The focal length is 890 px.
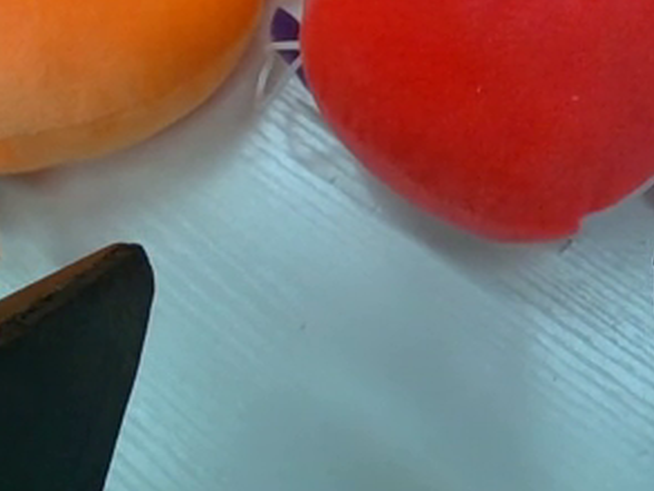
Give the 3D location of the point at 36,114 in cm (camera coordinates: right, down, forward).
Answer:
(-8.0, -3.7, 25.3)

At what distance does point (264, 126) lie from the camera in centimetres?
30.1

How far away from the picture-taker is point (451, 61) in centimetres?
20.5

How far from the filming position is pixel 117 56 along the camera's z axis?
0.253 meters

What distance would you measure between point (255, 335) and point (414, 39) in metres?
0.124

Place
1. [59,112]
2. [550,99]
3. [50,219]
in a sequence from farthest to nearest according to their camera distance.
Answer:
[50,219] → [59,112] → [550,99]

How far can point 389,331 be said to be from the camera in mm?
287

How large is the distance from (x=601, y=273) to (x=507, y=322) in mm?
34

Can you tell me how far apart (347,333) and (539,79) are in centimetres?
11.7

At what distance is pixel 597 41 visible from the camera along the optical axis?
0.201 metres

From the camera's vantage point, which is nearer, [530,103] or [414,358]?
[530,103]

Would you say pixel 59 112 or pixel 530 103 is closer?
pixel 530 103

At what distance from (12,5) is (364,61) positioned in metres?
0.101

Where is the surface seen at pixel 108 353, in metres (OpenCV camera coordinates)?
(-0.032, 0.016, 0.138)

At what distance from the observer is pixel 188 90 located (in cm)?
27.2

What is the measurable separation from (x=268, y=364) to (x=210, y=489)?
0.042 m

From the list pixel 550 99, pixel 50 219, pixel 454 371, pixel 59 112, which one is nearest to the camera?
pixel 550 99

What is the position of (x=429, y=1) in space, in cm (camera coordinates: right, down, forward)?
(2.4, -5.8, 20.4)

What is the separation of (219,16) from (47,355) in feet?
0.570

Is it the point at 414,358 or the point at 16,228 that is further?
the point at 16,228

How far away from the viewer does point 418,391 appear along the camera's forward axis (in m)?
0.283

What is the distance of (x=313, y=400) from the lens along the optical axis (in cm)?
28.8

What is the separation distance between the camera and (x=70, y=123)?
0.844ft
